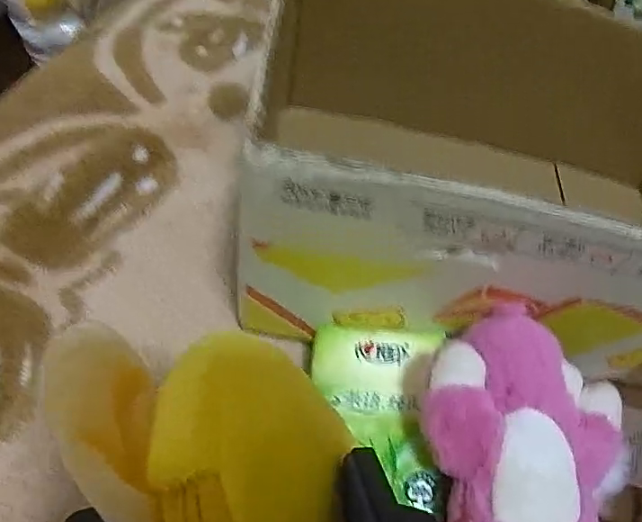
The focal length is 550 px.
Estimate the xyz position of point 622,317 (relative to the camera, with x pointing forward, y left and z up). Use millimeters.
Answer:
(192, -118, -18)

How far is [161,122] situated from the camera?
309 millimetres

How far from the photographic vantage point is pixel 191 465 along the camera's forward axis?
0.268ft

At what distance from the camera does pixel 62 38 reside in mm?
1006

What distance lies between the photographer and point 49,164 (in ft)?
0.95

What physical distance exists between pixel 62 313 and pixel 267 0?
335 mm

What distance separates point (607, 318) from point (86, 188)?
0.837ft

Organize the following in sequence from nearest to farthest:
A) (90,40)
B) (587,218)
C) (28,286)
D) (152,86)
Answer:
1. (587,218)
2. (28,286)
3. (152,86)
4. (90,40)

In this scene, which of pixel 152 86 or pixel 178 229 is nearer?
pixel 178 229

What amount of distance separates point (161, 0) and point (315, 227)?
1.249 feet

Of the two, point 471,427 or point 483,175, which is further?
point 483,175

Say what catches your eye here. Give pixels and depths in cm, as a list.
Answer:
- yellow plush (250,508): 8.3 cm
- green tissue pack (370,390): 19.8 cm
- pink plush (521,453): 15.7 cm
- open box (439,264): 17.5 cm

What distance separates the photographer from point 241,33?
1.299 feet

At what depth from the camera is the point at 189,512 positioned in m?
0.08

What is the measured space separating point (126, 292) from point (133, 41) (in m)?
0.24

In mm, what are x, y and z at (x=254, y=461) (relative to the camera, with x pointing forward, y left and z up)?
(90, 11, -34)

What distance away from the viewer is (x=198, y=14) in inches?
16.47

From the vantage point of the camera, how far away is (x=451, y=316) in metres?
0.20
